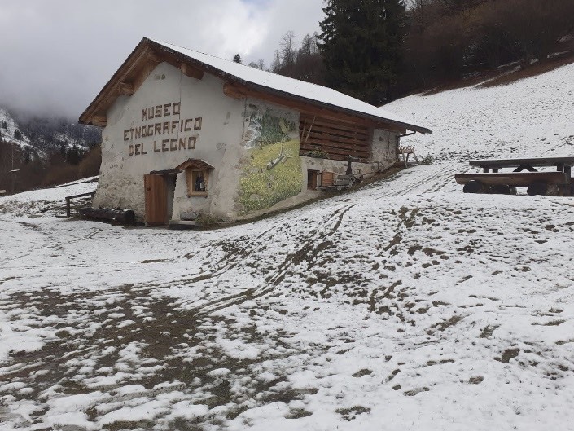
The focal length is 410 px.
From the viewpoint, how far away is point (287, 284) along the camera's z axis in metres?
6.94

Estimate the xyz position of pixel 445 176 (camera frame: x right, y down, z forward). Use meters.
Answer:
(6.32, -1.56, 16.19)

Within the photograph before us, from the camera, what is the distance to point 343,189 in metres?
16.3

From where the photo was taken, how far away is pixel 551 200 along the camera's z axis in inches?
314

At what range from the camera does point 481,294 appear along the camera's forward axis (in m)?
5.24

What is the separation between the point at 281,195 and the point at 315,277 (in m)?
7.52

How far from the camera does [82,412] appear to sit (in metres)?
3.22

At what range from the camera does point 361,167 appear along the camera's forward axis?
17.8 m

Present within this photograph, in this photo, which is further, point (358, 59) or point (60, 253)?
point (358, 59)

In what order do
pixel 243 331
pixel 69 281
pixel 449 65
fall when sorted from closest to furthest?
1. pixel 243 331
2. pixel 69 281
3. pixel 449 65

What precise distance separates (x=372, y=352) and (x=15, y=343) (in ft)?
13.1

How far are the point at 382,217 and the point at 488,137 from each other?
1770cm

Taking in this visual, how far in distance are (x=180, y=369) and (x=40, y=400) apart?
1190 millimetres

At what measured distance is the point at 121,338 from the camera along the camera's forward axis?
4812 millimetres

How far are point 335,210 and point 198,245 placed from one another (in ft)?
11.8

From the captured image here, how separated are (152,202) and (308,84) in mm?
9886

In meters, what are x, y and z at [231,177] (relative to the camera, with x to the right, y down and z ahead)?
(-1.79, -1.24, 13.18)

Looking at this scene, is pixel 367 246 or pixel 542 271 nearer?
pixel 542 271

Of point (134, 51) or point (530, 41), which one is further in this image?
point (530, 41)

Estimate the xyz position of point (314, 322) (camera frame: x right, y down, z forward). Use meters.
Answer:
(0.37, 1.43, 5.45)

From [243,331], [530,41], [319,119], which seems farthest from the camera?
[530,41]

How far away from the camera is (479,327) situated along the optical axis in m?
4.43

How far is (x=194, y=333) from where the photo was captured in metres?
5.03
